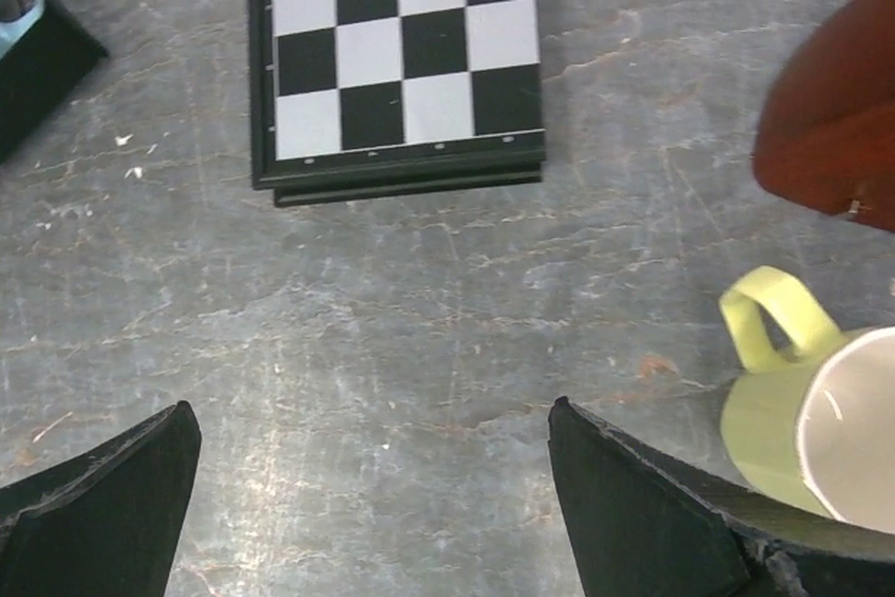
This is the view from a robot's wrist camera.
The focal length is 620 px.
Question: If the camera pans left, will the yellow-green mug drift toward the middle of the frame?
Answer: no

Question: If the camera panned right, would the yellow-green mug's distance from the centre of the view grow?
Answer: no

